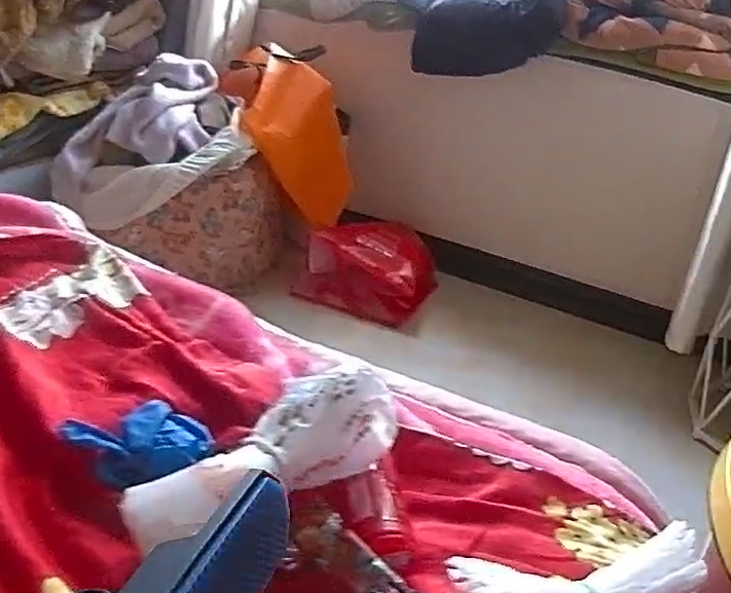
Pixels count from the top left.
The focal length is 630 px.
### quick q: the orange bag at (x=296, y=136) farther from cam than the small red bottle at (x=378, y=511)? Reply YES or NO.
YES.

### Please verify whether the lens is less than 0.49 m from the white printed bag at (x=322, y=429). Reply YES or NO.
YES.

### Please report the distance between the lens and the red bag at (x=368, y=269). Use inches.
Approximately 60.1 in.

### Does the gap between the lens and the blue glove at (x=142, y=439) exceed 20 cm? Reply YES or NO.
YES.

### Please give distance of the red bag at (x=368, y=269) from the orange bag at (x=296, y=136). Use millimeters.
Approximately 365 mm.

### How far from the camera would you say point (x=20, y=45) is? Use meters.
Approximately 1.369 m.

